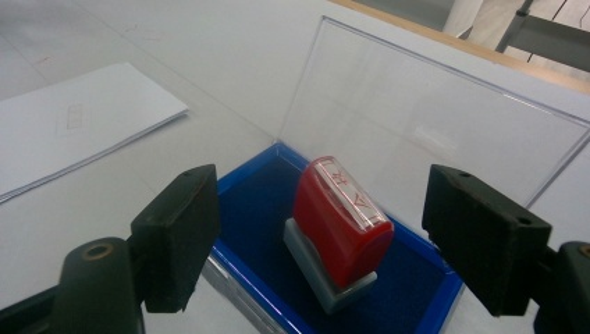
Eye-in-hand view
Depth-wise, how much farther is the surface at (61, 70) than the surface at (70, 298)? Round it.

22 centimetres

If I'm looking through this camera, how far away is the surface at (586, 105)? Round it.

31 centimetres

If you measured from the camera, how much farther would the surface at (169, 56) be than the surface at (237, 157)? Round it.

10 centimetres

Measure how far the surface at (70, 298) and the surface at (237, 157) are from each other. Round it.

17 centimetres

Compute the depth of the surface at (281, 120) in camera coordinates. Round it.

25 centimetres

